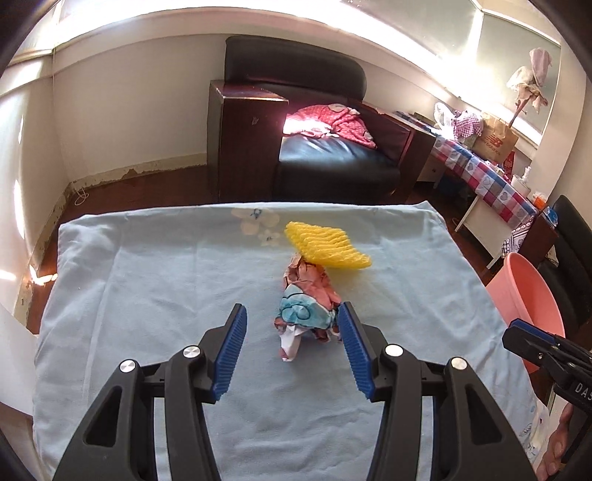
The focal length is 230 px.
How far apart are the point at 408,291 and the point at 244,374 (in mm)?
180

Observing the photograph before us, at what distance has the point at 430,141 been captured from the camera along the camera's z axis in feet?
2.589

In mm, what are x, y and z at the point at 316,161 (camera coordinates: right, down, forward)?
(71, -295, 712)

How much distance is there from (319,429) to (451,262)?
265mm

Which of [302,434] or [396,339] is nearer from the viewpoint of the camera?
[302,434]

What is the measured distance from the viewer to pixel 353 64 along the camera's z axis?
956 mm

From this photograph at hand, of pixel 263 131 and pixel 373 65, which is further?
pixel 373 65

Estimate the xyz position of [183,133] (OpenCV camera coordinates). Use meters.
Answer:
(-0.632, -0.670, 1.057)

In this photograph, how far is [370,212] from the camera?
10.92 inches

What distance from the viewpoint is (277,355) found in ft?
0.498

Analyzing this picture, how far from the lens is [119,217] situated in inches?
7.36

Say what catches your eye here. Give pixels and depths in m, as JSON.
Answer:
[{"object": "crumpled wrapper", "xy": [308, 308], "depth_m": 0.146}]

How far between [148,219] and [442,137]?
5.614 feet

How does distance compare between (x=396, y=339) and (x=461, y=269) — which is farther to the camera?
(x=461, y=269)

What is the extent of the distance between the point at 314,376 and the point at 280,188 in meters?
0.644

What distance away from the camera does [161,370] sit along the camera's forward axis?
6.7 cm

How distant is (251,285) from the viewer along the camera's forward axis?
0.187 m

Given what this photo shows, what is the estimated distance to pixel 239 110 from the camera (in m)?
0.495
